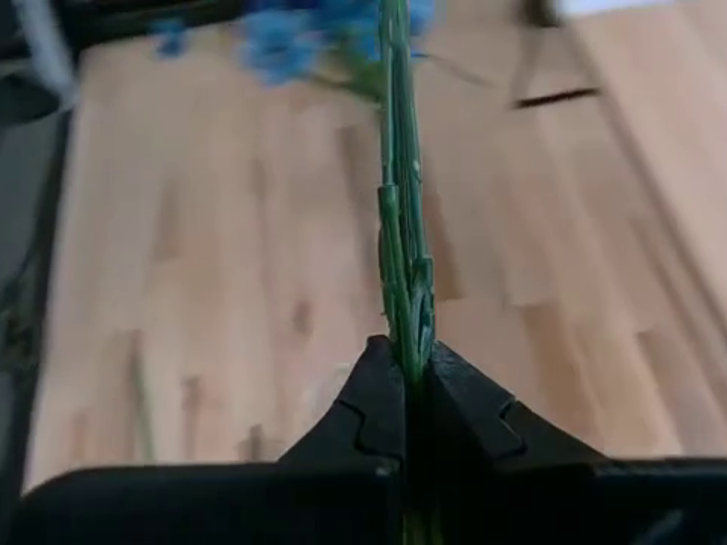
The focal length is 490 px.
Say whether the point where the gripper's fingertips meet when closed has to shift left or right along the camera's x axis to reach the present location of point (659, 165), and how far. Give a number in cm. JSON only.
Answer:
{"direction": "right", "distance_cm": 18.9}

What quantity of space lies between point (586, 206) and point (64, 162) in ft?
1.903

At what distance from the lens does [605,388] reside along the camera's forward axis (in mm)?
406

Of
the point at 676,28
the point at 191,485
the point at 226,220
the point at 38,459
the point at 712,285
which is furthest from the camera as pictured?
the point at 226,220

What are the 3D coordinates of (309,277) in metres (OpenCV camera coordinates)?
(-0.052, 0.005, 0.477)

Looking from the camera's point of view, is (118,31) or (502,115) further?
(118,31)

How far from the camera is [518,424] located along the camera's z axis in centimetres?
6.6

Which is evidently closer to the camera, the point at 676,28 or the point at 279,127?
the point at 676,28

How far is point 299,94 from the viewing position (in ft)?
1.919

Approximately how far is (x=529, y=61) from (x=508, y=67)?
27 mm

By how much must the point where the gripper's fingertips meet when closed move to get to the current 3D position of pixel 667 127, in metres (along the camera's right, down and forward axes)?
(0.203, -0.121, 0.232)

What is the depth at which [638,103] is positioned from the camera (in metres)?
0.353

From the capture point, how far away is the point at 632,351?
0.417 metres

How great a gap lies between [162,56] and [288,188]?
28.4 cm

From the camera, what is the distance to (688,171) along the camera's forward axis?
0.323 metres

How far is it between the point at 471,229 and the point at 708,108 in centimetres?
21.2

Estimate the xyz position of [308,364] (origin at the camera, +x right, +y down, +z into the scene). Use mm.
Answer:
(-49, 82, 439)

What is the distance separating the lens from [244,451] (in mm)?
411

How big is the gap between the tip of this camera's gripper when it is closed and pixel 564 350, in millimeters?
358

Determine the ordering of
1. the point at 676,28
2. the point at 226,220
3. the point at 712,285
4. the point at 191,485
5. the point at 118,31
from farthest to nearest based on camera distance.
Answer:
the point at 118,31, the point at 226,220, the point at 676,28, the point at 712,285, the point at 191,485

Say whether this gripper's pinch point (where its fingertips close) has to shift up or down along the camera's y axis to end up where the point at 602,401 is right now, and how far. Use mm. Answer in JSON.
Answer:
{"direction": "down", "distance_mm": 89}

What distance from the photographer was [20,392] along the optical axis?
44.9cm

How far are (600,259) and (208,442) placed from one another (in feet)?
1.283

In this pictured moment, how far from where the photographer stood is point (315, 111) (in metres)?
0.572

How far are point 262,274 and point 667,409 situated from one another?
0.376 metres

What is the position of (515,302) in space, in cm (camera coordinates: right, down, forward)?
(14.0, 2.7, 44.7)

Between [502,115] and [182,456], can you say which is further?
[502,115]
